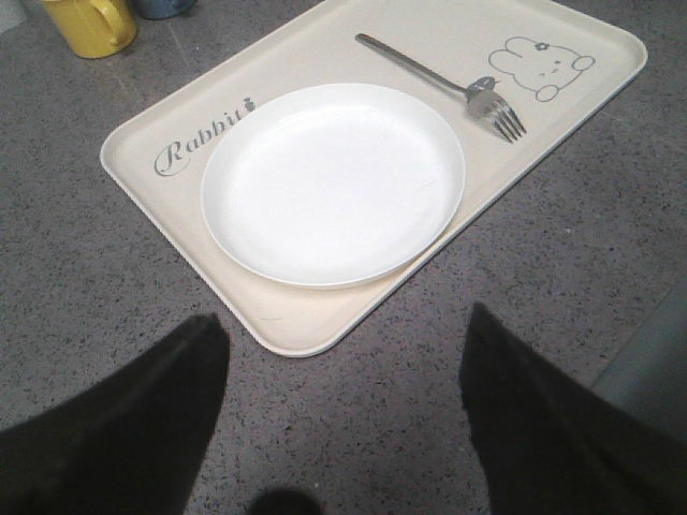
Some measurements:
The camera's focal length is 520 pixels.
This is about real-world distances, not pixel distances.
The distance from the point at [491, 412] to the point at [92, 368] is 29.2 centimeters.
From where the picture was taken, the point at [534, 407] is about 8.6 centimeters away.
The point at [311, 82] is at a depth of 45.6 centimeters.
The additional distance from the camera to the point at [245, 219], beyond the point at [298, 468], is 9.3 centimeters.
